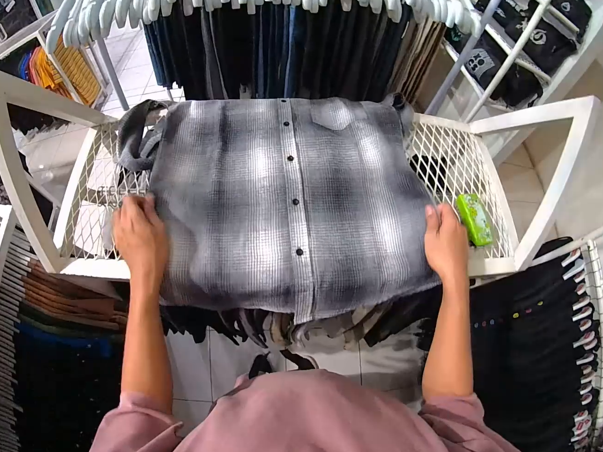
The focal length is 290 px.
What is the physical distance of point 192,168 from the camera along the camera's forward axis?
491mm

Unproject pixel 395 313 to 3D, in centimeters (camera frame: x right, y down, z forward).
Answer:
(25.0, 23.0, 70.0)

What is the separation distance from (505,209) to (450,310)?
13.99 inches

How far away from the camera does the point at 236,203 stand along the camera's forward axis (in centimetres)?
47.6

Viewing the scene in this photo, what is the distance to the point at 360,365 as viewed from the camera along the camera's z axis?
4.492 feet

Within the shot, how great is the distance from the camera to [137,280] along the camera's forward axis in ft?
1.17

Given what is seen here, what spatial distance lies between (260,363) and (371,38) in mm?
1722

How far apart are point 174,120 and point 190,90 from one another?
3.502 ft

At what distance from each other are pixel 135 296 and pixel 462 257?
483 mm

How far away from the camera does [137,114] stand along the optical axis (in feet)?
1.66

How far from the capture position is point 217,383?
126.1 centimetres

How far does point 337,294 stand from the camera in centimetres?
44.4

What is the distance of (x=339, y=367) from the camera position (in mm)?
1370

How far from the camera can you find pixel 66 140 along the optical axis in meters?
1.70

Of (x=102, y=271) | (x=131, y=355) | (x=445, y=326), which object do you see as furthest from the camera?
(x=102, y=271)

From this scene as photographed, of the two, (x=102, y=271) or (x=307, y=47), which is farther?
(x=307, y=47)

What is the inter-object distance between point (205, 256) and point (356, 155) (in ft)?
1.07

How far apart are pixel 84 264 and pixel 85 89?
85.29 inches

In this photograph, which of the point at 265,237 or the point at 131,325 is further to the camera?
the point at 265,237

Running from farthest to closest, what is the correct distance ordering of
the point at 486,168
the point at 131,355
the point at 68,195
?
the point at 486,168
the point at 68,195
the point at 131,355

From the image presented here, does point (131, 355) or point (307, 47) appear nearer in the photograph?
point (131, 355)

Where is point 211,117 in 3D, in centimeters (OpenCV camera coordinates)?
(-18.6, -23.0, 54.5)

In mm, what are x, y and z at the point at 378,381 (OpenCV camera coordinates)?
(403, 802, 1275)
